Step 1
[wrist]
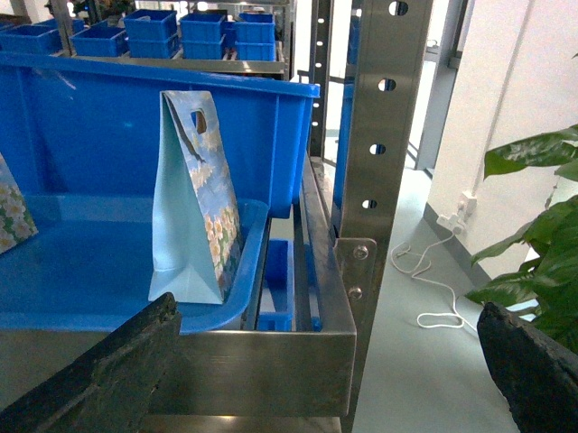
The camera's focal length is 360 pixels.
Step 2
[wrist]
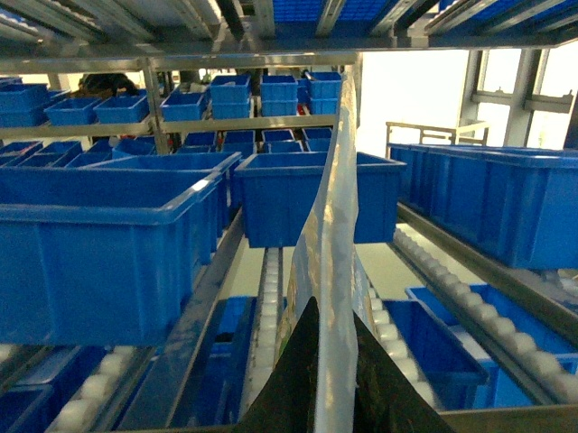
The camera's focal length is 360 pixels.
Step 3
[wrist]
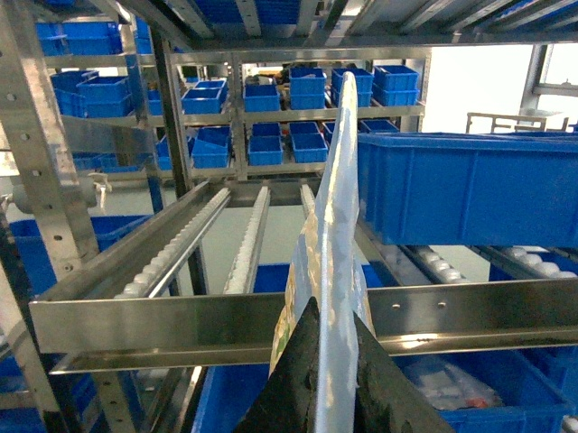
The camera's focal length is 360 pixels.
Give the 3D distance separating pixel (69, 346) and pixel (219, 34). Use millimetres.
I'd say 990 millimeters.
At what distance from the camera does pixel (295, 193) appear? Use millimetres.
It's roughly 1384 millimeters from the lens.
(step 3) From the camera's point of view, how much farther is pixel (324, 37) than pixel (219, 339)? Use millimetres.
Depth difference is 689 millimeters.
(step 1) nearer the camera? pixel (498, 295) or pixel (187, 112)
That's pixel (187, 112).
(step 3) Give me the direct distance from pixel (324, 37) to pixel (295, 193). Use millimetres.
That's roughly 545 millimeters.
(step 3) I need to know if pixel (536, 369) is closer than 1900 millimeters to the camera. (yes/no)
Yes
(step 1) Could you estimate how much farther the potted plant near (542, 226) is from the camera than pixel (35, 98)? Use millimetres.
About 467 millimeters further away.
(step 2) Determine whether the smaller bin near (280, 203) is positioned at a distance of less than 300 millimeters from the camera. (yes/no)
No
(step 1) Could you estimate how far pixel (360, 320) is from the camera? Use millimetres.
379 millimeters.
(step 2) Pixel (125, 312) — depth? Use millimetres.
406 millimeters or so.
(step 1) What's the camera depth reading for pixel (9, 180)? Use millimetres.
Looks like 360 millimeters.
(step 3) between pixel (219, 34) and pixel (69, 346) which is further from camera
pixel (219, 34)
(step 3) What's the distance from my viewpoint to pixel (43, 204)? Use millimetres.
509 millimeters from the camera.
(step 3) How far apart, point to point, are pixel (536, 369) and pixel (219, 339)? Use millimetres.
Straight line: 863 millimeters.
